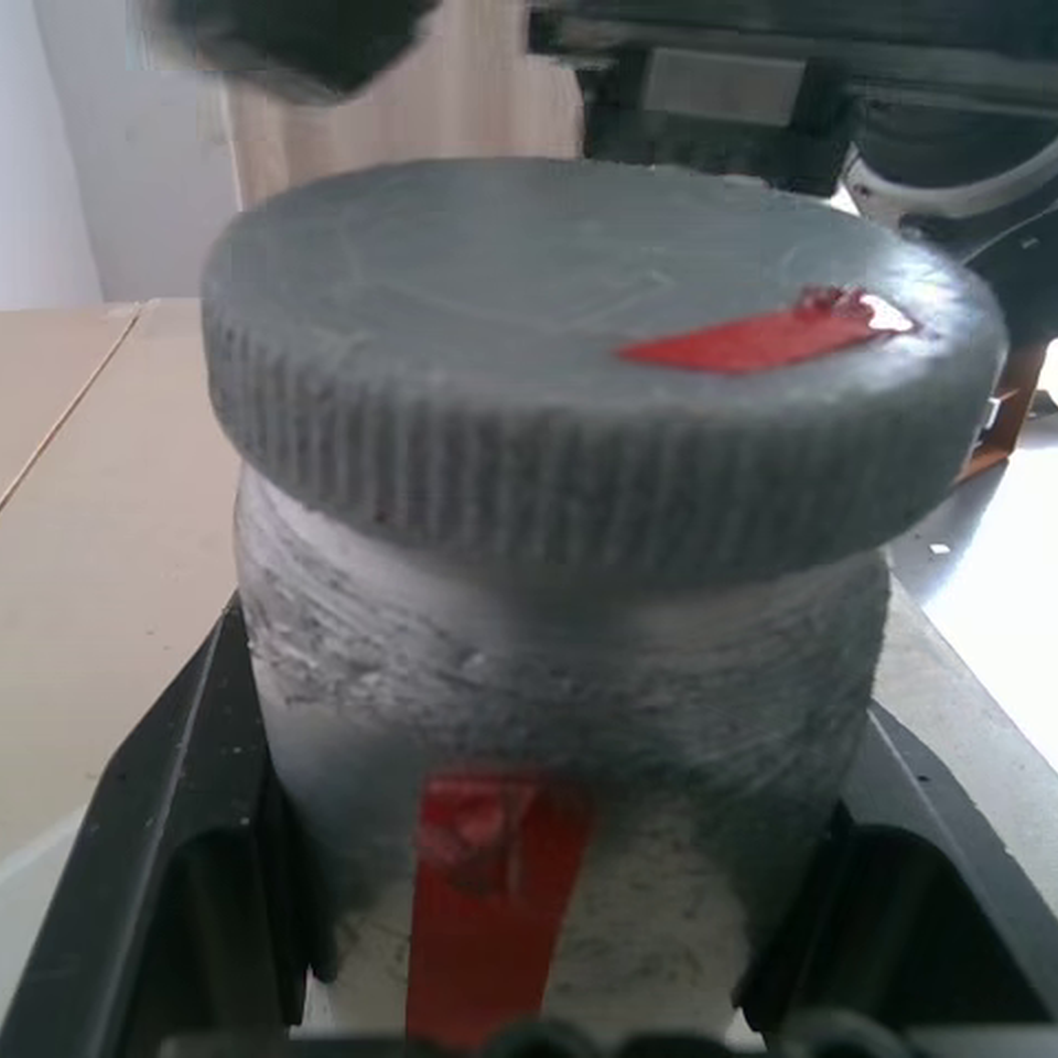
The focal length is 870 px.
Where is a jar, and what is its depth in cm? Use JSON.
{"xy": [552, 730], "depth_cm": 5.4}
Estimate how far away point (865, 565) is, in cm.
5.7
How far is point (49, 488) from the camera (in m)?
0.44
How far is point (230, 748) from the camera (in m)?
0.07
